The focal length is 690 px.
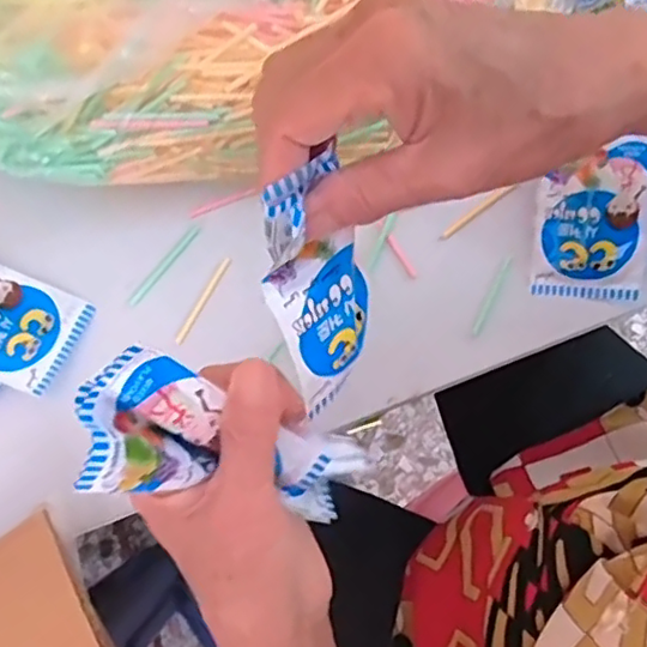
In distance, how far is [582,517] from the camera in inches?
14.48

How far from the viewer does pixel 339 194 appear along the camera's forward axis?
235mm

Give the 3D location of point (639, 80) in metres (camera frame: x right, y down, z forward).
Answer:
(0.098, -0.075, 0.213)

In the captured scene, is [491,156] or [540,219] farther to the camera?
[540,219]

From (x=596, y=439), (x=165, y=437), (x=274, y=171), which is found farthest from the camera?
(x=596, y=439)

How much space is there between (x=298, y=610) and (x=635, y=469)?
10.37 inches

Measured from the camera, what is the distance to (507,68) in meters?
0.202

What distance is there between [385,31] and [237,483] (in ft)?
0.526

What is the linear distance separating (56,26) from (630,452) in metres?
0.466

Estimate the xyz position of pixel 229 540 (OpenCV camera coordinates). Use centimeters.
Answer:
(-3.5, 8.0, 25.2)

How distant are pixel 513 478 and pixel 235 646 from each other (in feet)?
0.998

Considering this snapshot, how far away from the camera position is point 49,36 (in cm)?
39.6

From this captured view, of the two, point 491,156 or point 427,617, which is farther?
point 427,617

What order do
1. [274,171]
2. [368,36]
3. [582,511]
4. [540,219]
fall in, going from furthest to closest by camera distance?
1. [540,219]
2. [582,511]
3. [274,171]
4. [368,36]

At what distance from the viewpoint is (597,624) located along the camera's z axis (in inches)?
10.39

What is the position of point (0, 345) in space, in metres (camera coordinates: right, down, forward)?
(-0.193, 0.013, 0.411)

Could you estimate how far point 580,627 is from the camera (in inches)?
10.82

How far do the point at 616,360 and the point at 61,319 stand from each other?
457 millimetres

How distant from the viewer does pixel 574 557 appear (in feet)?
1.171

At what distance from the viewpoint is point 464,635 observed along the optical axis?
1.338 feet

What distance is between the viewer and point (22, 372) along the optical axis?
409 millimetres

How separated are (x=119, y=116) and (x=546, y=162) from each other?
25.6cm

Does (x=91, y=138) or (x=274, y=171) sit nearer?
(x=274, y=171)
